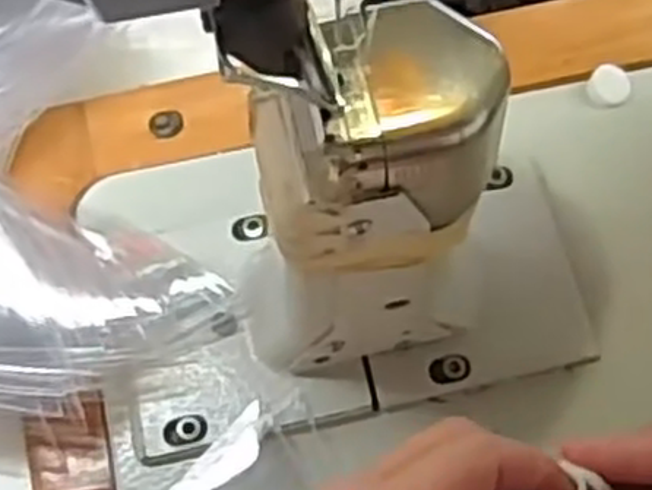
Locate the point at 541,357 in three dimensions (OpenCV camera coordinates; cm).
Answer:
(9.4, 4.9, 43.9)

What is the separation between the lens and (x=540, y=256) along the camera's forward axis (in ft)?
1.488

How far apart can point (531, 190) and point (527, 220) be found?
0.60 inches

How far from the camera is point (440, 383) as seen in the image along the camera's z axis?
0.430 meters

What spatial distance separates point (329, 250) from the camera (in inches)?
12.86

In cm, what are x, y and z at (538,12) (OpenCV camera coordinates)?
(11.1, -12.1, 52.8)

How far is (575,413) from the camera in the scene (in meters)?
0.435

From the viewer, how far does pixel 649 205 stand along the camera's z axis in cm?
46.9

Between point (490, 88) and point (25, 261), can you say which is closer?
point (490, 88)

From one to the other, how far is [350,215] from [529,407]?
170 millimetres

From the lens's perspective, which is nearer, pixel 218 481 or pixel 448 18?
pixel 448 18

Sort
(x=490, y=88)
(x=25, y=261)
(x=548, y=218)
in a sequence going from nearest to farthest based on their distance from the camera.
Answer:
(x=490, y=88), (x=25, y=261), (x=548, y=218)

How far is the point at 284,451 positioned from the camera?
421 mm

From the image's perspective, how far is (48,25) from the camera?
1.566 ft

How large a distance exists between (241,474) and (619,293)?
0.602 ft

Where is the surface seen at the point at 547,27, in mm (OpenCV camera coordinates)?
(114, -112, 522)

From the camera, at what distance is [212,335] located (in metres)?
0.443

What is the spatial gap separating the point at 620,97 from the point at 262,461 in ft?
0.800

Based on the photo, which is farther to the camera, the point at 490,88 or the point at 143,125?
the point at 143,125

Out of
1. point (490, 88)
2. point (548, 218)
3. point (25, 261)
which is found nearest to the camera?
point (490, 88)

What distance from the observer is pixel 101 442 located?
43.3 cm

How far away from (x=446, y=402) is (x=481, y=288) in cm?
5.2

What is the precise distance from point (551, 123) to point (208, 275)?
0.179 m
